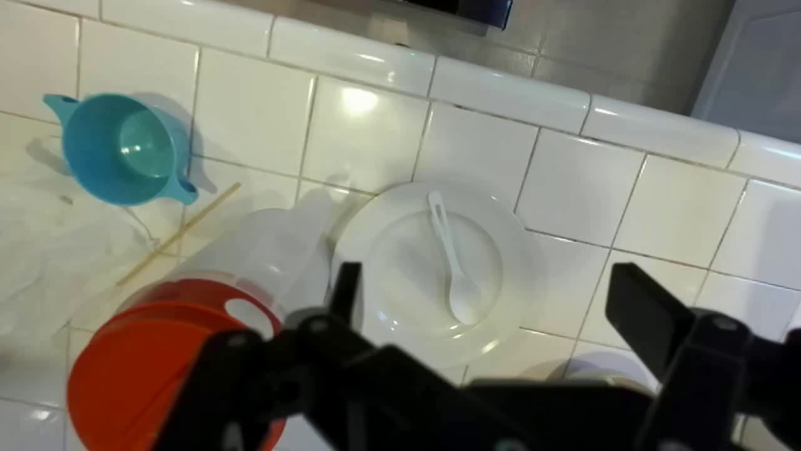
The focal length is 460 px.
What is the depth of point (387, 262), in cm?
48.5
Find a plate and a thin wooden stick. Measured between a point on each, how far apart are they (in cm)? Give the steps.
Plate: at (388, 240), depth ≈ 47.8 cm
Thin wooden stick: at (193, 221), depth ≈ 48.0 cm
Gap in the image plane ≈ 20.5 cm
Depth gap = 48.0 - 47.8 = 0.2 cm
Straight-line distance = √(gap in the image plane² + depth gap²) = √(20.5² + 0.2²) = 20.5 cm
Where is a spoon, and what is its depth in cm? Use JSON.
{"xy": [465, 293], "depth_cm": 48.2}
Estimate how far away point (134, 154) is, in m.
0.454
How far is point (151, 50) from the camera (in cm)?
43.3
